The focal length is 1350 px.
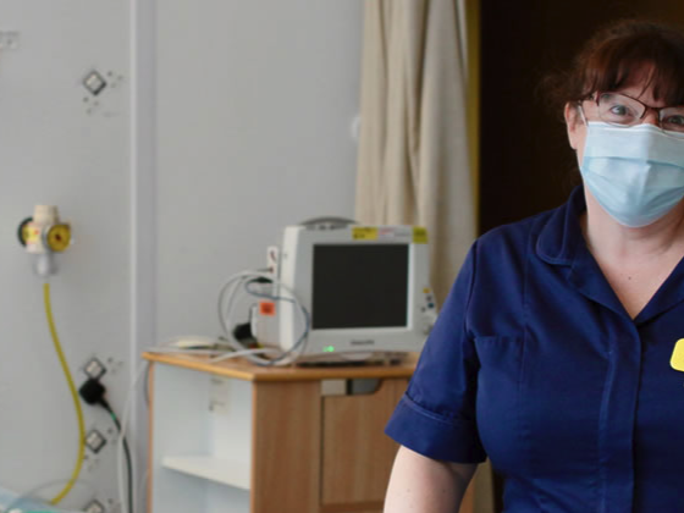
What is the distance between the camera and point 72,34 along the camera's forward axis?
3.15 metres

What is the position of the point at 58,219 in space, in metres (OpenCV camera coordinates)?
(-0.66, -0.09, 3.09)

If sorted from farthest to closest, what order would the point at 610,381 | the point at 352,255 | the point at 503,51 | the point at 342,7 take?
the point at 503,51 > the point at 342,7 > the point at 352,255 > the point at 610,381

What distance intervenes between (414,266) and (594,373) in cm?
152

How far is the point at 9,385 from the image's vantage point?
122 inches

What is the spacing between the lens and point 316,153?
3437 millimetres

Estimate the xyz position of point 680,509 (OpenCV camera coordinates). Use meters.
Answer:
(0.33, 0.25, 1.35)

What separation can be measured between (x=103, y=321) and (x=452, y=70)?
103 centimetres

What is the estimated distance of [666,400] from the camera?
1344 millimetres

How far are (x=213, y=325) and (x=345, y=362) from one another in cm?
62

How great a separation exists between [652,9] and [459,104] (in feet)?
2.26

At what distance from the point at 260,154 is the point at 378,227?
2.01ft

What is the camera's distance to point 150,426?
306cm

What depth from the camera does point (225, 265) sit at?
10.9ft

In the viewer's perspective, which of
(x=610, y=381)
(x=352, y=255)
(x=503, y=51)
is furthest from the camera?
(x=503, y=51)

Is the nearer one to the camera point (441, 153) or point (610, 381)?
point (610, 381)

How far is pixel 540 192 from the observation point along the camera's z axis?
13.8ft

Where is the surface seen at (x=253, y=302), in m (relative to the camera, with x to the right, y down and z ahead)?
(-0.22, 0.11, 3.29)

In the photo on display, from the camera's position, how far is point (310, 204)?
135 inches

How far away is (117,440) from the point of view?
3243mm

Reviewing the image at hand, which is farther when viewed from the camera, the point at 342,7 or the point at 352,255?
the point at 342,7

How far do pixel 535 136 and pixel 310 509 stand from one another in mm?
1911
